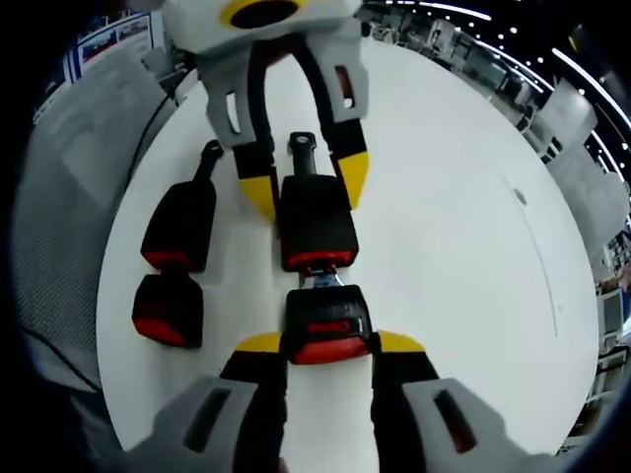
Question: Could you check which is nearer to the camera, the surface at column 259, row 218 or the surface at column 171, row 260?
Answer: surface at column 171, row 260

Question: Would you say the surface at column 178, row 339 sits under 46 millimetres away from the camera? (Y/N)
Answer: N.

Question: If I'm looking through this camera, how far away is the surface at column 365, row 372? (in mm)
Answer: 123

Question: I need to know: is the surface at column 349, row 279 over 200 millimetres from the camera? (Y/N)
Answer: N.

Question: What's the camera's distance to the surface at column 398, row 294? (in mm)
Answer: 153

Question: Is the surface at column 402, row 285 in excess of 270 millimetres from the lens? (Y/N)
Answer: N.

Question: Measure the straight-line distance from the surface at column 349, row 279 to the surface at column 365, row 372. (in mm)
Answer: 72

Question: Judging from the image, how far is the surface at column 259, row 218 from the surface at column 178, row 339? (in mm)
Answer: 112

